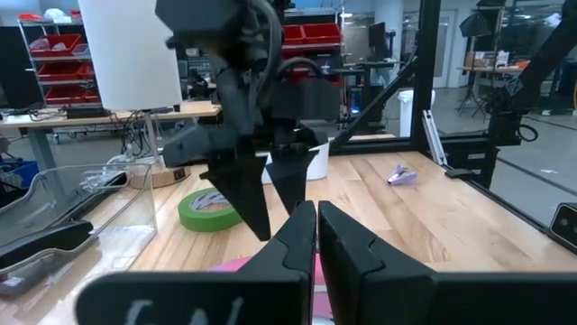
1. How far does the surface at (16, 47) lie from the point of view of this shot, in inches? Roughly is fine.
166 inches
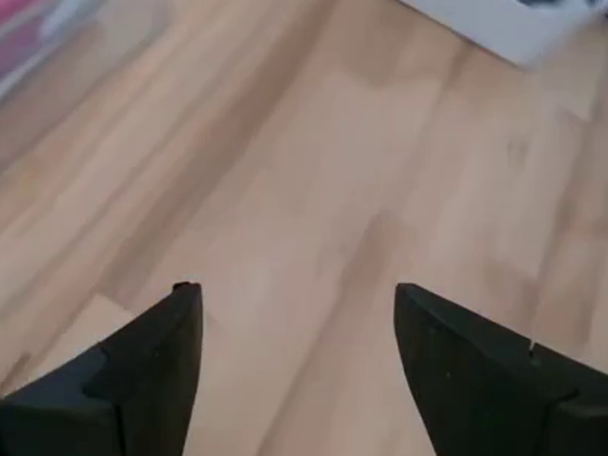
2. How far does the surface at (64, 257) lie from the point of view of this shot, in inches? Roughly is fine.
11 inches
